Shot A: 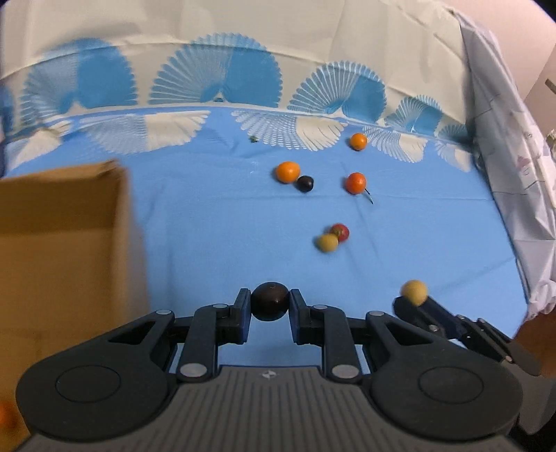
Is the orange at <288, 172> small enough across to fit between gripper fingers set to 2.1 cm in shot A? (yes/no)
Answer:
No
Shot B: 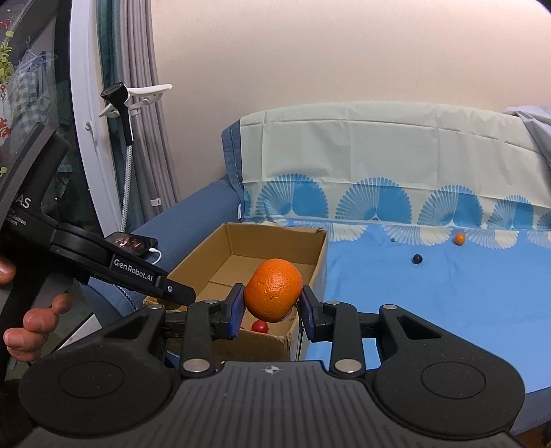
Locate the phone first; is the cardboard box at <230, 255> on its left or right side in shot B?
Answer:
Right
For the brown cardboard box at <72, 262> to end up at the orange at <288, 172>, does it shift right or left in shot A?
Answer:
Right
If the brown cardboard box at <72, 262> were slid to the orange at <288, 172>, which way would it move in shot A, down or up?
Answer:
Up
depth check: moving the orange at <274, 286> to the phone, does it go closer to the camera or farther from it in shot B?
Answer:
Farther
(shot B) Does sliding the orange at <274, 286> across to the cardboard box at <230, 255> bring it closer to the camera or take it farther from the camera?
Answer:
Farther
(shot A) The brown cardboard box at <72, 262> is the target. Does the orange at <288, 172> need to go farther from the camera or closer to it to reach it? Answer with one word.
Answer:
Closer
